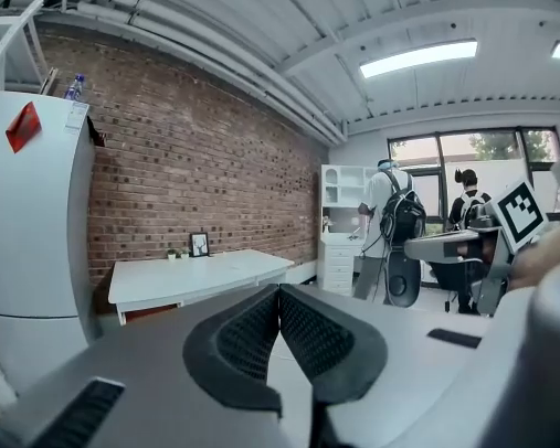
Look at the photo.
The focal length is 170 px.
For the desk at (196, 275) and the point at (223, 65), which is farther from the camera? The point at (223, 65).
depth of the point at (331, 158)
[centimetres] 318.7 cm.
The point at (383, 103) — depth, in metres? 2.040 m.
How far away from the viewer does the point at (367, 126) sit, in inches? 102.2 in.
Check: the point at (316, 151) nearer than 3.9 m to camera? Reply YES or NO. YES.
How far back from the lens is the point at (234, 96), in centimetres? 145.6 cm.
